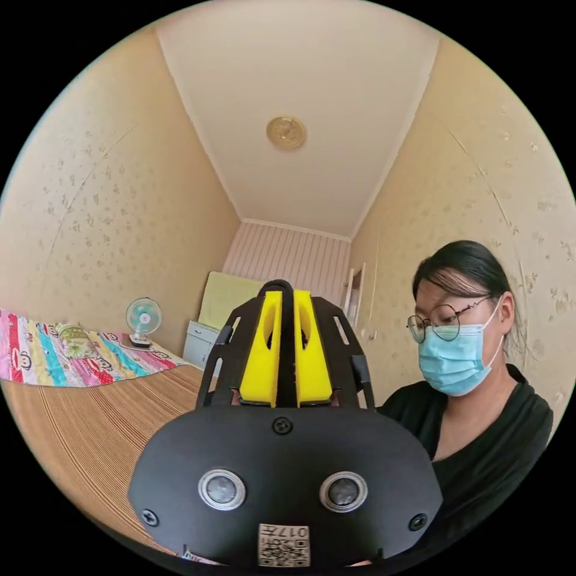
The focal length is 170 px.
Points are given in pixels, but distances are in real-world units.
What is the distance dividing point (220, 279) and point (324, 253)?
7.131ft

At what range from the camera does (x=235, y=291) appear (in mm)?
2964

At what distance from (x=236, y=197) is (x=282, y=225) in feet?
3.85

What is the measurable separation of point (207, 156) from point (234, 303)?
2.60m

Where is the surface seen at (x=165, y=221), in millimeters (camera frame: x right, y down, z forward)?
(-1676, -972, 1768)

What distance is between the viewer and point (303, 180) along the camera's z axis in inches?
92.33

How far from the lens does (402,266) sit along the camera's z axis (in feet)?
4.55

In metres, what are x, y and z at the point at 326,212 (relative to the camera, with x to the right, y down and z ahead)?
(0.687, -1.562, 2.972)

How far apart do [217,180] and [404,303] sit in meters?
3.33

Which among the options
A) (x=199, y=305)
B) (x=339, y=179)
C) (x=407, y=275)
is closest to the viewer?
(x=407, y=275)

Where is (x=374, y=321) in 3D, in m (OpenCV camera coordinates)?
(0.966, 0.308, 1.774)

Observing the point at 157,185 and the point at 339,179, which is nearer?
the point at 157,185

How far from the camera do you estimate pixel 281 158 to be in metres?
2.00

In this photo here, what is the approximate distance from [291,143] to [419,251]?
6.542 feet

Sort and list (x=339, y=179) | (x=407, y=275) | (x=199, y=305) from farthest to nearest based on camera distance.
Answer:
(x=199, y=305) → (x=339, y=179) → (x=407, y=275)

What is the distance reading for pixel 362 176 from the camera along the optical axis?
1.99 meters

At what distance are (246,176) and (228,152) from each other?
54.6 cm

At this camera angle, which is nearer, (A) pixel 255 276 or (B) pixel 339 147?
(B) pixel 339 147

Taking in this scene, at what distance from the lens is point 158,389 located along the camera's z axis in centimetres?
93.3

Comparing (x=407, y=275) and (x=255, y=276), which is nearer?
(x=407, y=275)

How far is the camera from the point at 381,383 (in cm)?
124.0

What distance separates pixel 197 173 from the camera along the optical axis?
1960 mm

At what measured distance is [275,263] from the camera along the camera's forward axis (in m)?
3.42
